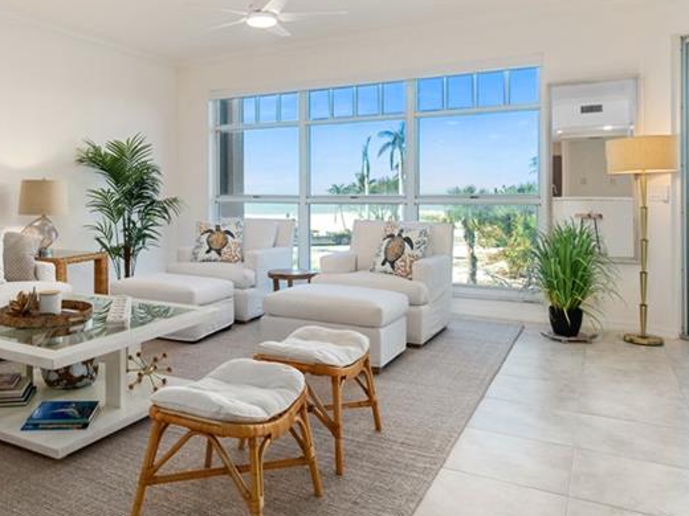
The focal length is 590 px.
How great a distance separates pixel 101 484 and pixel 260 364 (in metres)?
0.77

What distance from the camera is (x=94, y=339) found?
2417mm

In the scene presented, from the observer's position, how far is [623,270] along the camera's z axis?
530 cm

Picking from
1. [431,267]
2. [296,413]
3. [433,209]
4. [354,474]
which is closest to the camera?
[296,413]

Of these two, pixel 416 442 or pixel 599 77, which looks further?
pixel 599 77

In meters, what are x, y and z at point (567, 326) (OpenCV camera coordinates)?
(1.65, 0.50, 5.01)

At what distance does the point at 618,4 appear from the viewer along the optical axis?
511 centimetres

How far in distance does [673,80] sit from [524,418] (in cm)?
324

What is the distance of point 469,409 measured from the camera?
3.30 metres

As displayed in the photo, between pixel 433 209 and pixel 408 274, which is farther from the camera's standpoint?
pixel 433 209

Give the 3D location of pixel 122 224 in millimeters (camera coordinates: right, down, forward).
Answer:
(-2328, -354, 5863)

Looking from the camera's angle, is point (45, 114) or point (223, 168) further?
point (223, 168)

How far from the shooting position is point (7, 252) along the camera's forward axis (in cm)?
413

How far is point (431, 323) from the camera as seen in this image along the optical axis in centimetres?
466

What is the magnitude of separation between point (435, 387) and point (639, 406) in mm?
1019

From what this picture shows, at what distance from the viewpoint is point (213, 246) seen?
5256 mm

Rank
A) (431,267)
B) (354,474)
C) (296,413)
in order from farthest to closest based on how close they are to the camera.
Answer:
1. (431,267)
2. (354,474)
3. (296,413)

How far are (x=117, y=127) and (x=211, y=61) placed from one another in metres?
1.43

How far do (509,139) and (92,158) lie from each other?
12.9 feet

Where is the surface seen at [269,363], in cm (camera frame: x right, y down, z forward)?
(-32, 41, 238)

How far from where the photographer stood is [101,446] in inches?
100

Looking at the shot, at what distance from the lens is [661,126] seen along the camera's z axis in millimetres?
5071

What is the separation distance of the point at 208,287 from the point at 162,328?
1.71m
